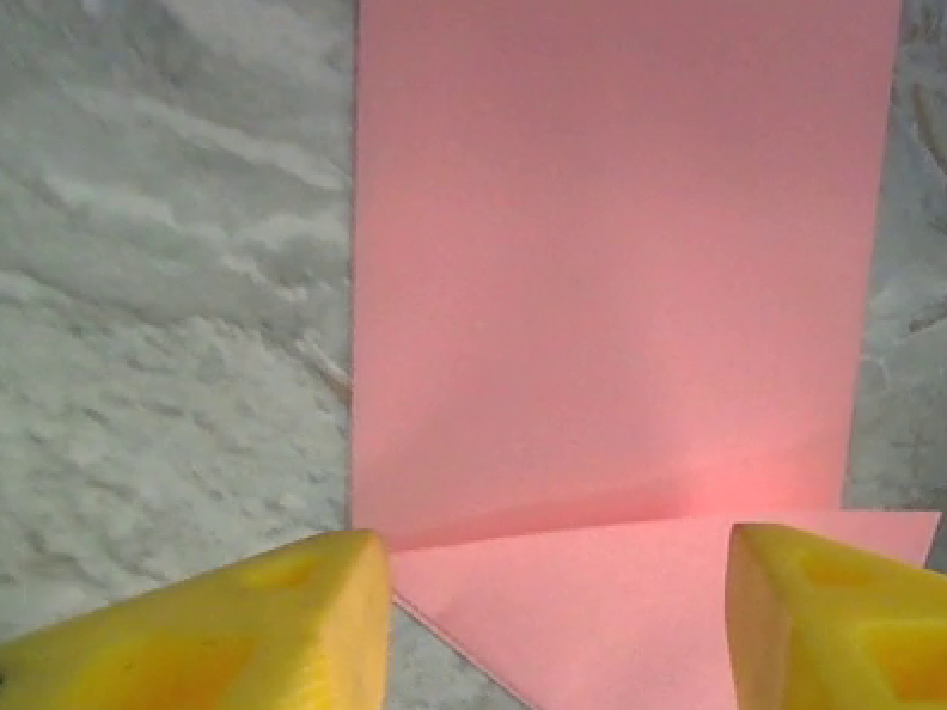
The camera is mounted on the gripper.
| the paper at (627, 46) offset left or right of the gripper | right by 11 mm |
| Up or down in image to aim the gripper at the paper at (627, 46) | up |
